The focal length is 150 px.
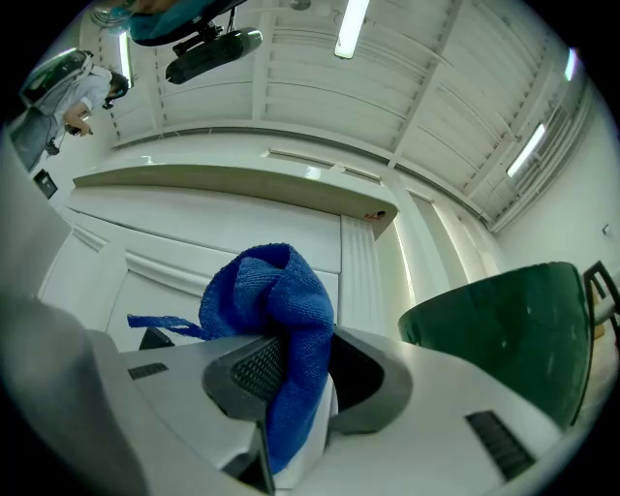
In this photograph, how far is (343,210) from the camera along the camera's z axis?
0.671 ft

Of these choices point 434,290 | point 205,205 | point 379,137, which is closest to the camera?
point 205,205

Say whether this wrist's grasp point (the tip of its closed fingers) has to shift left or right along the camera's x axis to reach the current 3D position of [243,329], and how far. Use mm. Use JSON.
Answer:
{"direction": "left", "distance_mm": 34}

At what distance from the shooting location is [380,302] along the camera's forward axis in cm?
14.8

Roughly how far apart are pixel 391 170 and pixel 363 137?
2.058ft

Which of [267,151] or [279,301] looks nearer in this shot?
[279,301]

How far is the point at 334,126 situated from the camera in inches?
62.65

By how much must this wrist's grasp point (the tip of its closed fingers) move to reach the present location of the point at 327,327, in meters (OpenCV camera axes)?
(0.019, -0.006, -0.019)

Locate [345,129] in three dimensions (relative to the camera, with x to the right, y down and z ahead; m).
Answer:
(0.485, -1.680, 1.603)

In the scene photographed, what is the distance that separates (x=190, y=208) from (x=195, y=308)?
0.138m

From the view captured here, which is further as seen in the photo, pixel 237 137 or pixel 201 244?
pixel 237 137

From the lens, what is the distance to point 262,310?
0.082 meters

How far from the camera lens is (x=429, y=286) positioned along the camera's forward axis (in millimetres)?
861

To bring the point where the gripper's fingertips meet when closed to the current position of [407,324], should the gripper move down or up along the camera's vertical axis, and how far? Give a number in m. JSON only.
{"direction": "down", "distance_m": 0.174}

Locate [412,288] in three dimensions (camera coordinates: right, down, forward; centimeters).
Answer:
(81.0, 27.4, 100.4)

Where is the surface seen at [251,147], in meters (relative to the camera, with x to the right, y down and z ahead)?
(-0.720, -1.313, 1.517)

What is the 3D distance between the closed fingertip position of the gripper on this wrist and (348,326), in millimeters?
52

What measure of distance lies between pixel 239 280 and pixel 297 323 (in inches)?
1.66

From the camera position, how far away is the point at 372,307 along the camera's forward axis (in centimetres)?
14.3

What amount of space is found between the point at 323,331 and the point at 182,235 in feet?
0.604

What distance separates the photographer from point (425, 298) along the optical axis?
2.816 ft

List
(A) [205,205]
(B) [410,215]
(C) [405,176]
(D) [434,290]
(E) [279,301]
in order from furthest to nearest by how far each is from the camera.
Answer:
(C) [405,176]
(B) [410,215]
(D) [434,290]
(A) [205,205]
(E) [279,301]

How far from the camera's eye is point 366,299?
0.147m

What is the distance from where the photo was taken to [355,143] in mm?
1684

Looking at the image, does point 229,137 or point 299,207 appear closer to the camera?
point 299,207

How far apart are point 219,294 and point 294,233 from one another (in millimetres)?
108

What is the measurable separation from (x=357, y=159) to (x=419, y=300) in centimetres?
185.1
